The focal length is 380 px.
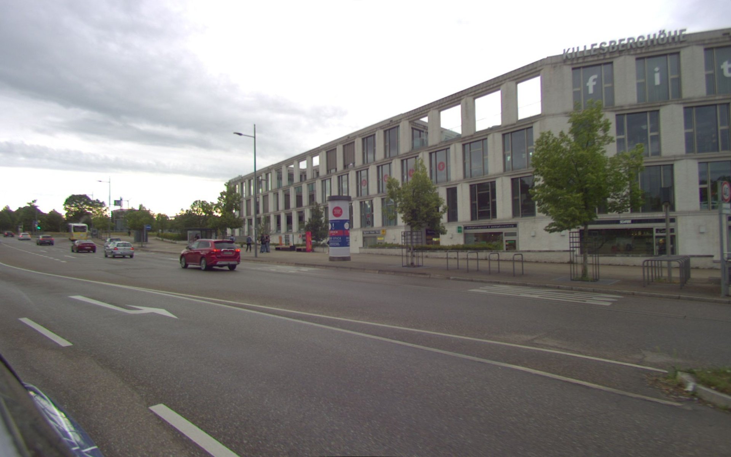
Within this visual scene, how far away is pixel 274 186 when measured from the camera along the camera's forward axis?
68.7 meters

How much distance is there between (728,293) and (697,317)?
3.93m

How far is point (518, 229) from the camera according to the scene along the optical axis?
31801 millimetres

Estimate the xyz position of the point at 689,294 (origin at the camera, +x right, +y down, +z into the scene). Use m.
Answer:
(9.31, 1.85, 10.72)

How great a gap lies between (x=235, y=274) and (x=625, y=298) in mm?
15836

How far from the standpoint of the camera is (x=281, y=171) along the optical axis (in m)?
71.0

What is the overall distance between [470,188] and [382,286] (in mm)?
24668

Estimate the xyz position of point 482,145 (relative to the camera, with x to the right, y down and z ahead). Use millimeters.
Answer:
(11258, -7298, 34973)

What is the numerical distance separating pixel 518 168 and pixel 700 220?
1258 centimetres

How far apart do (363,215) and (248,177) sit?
39.2 metres

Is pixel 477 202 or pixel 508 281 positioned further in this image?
pixel 477 202

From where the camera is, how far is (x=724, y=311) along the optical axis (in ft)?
28.5

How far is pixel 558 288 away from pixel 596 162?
192 inches

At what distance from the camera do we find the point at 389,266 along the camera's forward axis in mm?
20679

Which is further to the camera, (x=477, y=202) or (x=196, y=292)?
(x=477, y=202)

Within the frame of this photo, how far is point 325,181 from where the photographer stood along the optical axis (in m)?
56.1

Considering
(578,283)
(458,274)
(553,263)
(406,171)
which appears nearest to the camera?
(578,283)

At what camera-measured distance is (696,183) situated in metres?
26.7

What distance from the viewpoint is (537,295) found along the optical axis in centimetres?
1133

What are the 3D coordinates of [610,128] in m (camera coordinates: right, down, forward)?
(9.35, -3.57, 14.19)

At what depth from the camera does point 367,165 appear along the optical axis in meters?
47.6

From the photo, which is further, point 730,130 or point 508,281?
point 730,130

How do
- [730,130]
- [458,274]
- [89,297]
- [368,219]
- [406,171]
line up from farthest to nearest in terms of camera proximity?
[368,219], [406,171], [730,130], [458,274], [89,297]
